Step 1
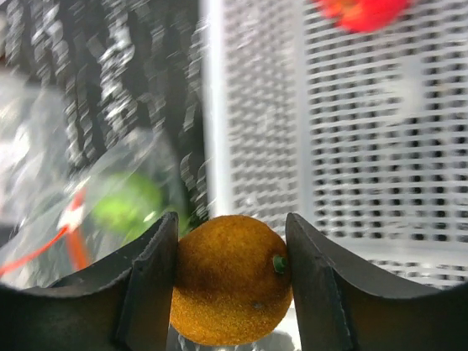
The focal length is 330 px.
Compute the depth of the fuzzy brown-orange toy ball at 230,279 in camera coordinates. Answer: 11.1 cm
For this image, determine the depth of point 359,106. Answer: 29.2 cm
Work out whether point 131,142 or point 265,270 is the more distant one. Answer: point 131,142
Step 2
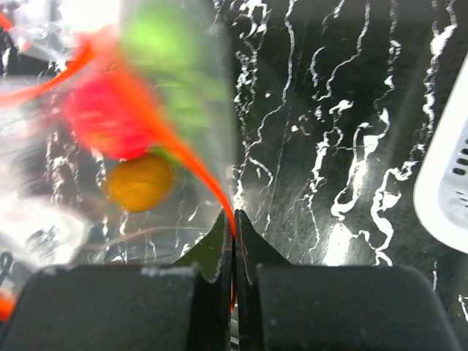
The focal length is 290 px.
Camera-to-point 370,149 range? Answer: 29.4 cm
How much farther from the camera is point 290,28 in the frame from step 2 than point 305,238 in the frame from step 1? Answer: 20.3 cm
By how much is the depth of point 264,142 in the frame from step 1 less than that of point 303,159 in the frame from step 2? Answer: 5.2 cm
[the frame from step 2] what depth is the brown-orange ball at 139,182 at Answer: 18.3 cm
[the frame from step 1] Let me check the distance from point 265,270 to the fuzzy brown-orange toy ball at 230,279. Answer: 1.3 cm
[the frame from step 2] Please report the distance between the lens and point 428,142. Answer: 27.5 cm
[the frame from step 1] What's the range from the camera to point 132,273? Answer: 8.2 cm
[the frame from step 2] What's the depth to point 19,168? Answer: 47.7 cm
